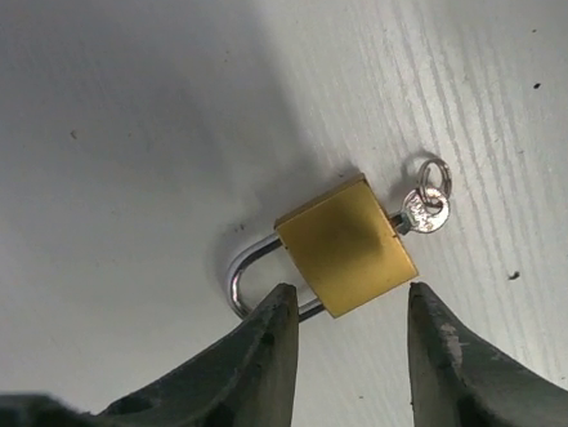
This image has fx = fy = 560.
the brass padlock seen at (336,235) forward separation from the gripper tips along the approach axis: 2.2 centimetres
